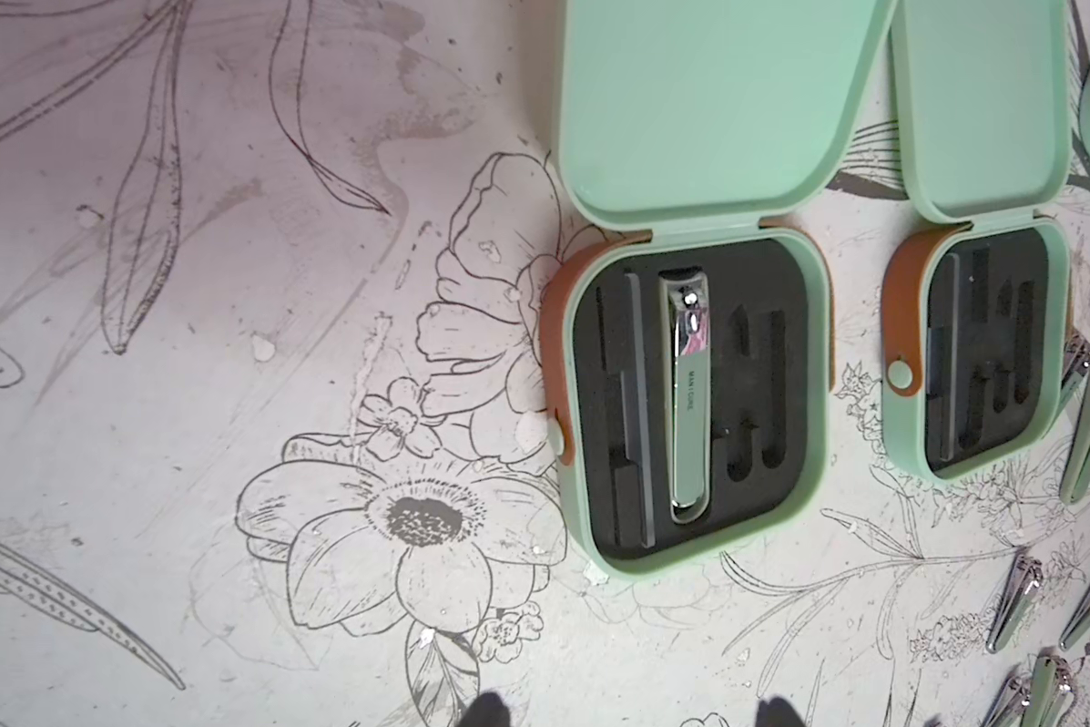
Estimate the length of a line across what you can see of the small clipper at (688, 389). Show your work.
Actual span ≈ 8.5 cm
Edge pixels: (684, 271), (693, 520)
Span in pixels = sqrt((693 - 684)^2 + (520 - 271)^2) = 249 px
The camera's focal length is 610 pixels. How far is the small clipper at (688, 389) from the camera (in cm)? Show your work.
Depth = focal length * actual span / span in pixels = 610 * 8.5 / 249 = 20.8 cm
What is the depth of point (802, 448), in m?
0.246
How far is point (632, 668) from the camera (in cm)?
24.1
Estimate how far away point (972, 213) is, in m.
0.267
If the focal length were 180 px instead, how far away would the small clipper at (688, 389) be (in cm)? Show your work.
Depth = focal length * actual span / span in pixels = 180 * 8.5 / 249 = 6.1 cm
